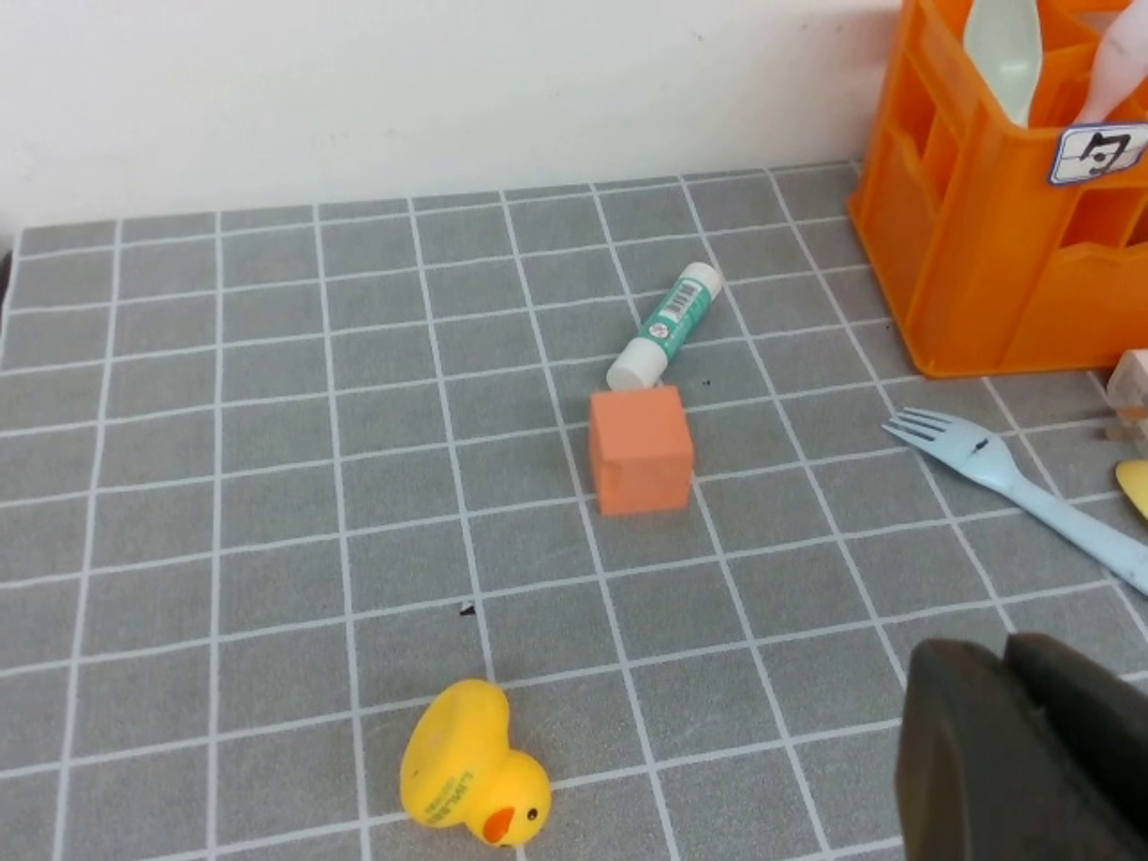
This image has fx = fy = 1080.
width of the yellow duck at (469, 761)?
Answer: The yellow duck at (469, 761) measures 48 mm across.
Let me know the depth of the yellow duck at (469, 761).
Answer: The estimated depth of the yellow duck at (469, 761) from the camera is 337 mm.
